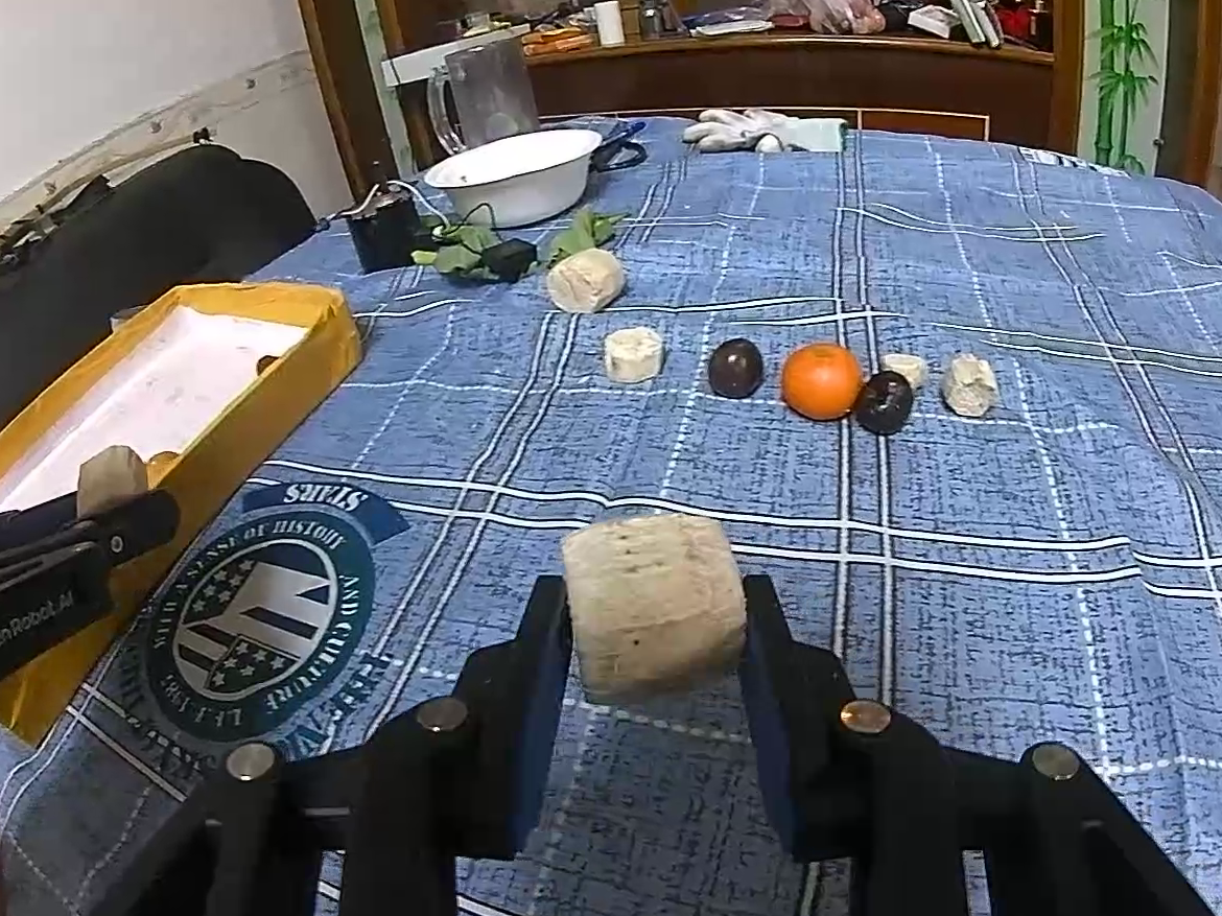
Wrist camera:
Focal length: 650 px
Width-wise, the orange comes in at 35mm.
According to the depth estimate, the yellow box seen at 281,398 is 306mm from the camera.
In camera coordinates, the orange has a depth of 261mm.
